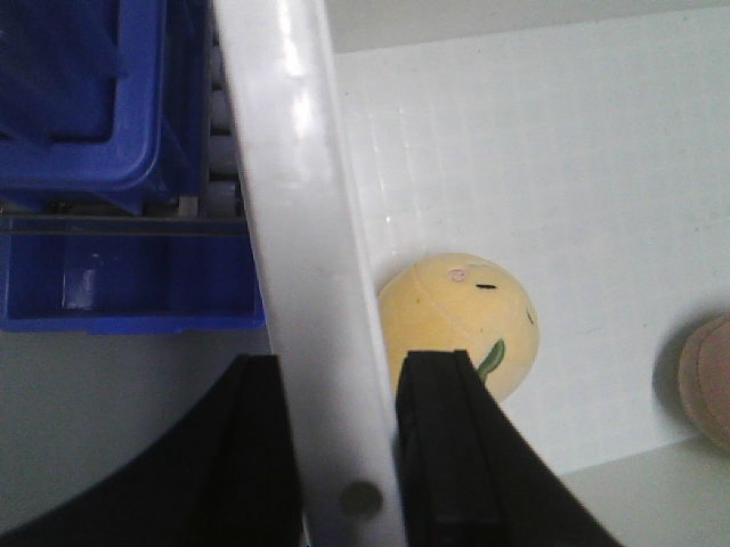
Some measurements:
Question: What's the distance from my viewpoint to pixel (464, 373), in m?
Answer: About 0.097 m.

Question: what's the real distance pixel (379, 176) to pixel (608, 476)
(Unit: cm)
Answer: About 20.8 cm.

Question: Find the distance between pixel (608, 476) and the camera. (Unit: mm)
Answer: About 314 mm.

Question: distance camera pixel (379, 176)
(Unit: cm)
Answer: About 30.7 cm.

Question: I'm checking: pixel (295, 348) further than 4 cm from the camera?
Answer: Yep.

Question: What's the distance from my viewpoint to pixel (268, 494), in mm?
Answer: About 76 mm.

